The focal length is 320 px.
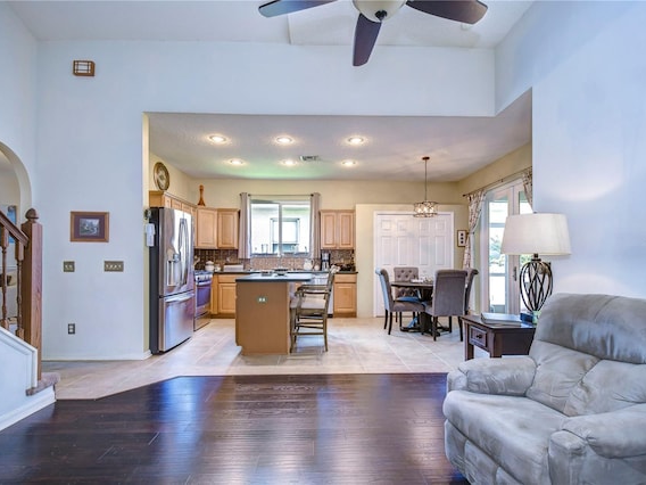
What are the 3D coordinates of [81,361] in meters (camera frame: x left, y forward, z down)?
(2.66, 3.53, 1.31)

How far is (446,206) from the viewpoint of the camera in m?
6.29

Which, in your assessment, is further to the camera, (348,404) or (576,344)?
(348,404)

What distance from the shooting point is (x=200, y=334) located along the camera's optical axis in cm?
481

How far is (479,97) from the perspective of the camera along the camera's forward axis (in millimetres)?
3653

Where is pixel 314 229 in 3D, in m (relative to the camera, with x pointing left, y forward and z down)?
(0.18, 6.57, -0.27)

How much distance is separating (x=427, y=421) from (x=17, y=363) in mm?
3007

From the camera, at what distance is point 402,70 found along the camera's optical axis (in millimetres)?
3649

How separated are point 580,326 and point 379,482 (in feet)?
4.52

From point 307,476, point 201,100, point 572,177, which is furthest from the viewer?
point 201,100

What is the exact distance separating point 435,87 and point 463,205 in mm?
3234

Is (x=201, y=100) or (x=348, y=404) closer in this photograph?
(x=348, y=404)

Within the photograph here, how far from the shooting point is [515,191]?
4.68m

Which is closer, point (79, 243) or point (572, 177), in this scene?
point (572, 177)

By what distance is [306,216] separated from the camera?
6.84 m

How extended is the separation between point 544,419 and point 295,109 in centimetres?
340

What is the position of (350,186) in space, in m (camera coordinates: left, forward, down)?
(-0.58, 6.69, -1.17)

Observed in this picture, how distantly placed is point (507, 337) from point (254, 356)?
264cm

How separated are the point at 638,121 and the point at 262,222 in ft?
19.2

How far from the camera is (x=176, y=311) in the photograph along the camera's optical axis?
4085mm

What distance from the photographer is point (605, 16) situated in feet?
7.20

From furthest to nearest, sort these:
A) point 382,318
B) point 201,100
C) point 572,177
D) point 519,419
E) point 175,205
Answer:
point 382,318 → point 175,205 → point 201,100 → point 572,177 → point 519,419

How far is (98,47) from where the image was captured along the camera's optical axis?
11.8ft
